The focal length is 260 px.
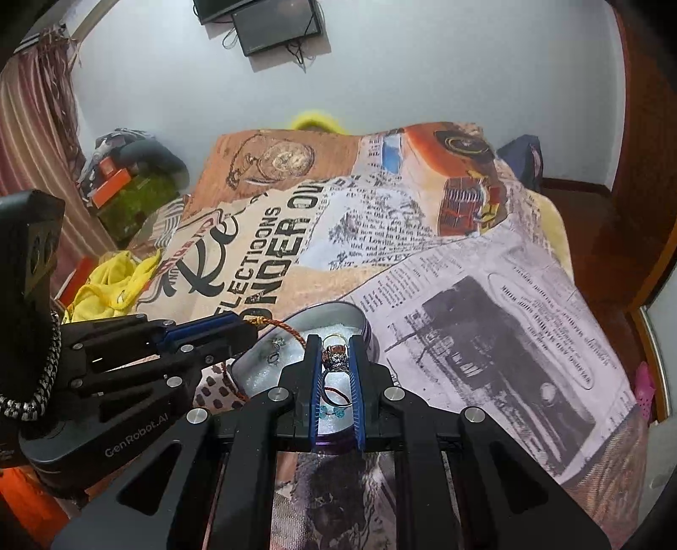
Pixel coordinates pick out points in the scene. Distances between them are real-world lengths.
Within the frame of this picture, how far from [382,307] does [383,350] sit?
0.04 m

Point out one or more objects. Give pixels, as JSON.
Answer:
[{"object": "jewelled ring", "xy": [337, 358]}]

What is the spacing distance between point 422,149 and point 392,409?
594 mm

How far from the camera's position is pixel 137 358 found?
12.0 cm

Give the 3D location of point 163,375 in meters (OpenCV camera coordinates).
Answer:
(-0.073, 0.042, 0.093)

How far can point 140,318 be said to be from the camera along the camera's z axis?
0.445 feet

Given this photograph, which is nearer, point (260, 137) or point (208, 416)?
point (208, 416)

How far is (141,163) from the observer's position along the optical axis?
1.17 meters

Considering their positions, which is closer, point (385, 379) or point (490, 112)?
point (385, 379)

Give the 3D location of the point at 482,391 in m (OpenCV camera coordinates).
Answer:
(0.095, 0.070, 0.133)

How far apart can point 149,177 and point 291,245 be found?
158.3 cm

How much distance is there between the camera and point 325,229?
293mm

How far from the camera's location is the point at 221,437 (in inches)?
2.39

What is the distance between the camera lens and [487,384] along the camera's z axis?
0.441ft

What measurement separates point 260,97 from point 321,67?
1.194 feet

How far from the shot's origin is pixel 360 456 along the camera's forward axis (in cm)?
12.7

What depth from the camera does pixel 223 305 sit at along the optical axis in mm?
261

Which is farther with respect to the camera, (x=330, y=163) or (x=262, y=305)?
(x=330, y=163)
